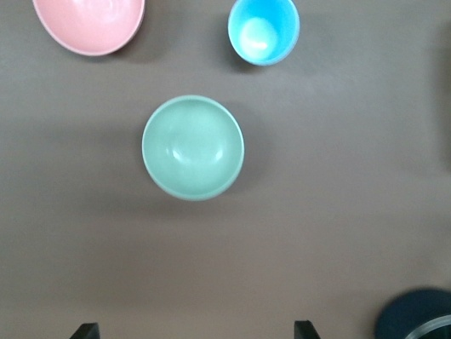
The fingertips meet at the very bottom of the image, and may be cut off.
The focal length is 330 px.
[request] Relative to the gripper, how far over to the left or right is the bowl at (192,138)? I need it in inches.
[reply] 1.0 to the left
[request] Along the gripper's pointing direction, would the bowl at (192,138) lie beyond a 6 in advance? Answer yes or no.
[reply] yes
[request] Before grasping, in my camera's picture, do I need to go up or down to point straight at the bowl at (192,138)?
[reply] up
